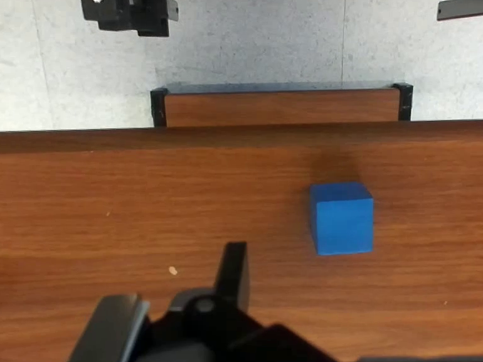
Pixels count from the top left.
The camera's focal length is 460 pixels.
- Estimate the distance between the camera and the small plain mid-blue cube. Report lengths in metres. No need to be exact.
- About 0.22 m
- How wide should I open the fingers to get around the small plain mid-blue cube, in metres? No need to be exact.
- About 0.03 m
